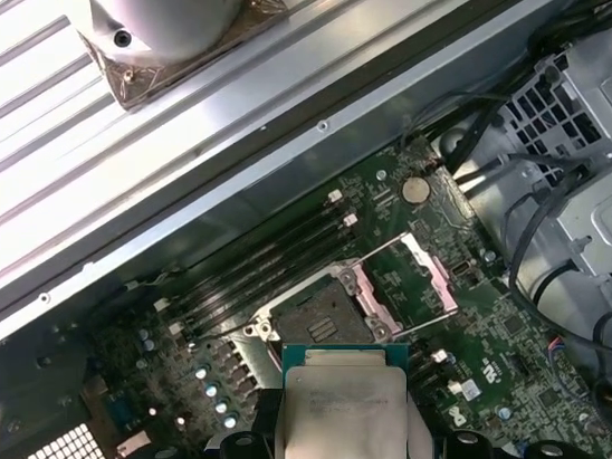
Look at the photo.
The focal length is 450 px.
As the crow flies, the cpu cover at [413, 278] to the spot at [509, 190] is 4.2 inches.
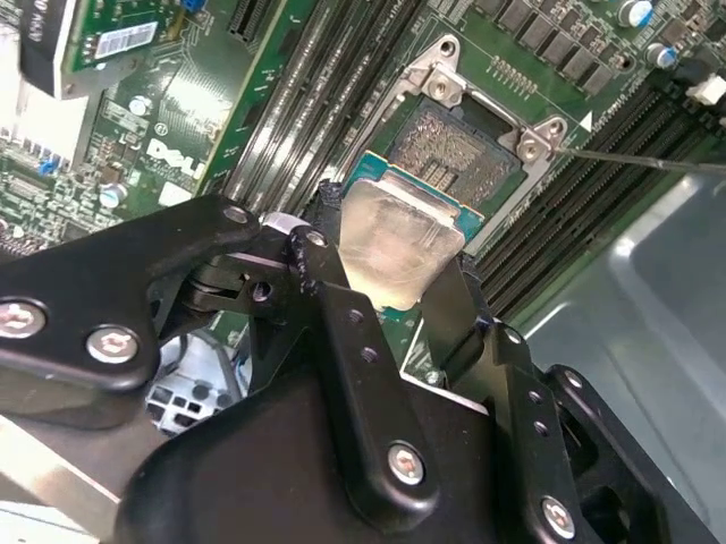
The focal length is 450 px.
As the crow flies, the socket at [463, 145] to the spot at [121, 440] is 6.5 inches.
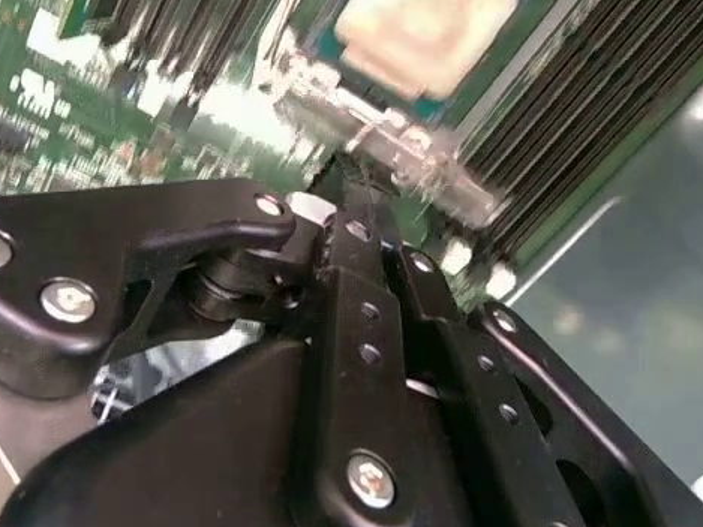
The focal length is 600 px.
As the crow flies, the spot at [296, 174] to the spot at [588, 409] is 5.2 inches.
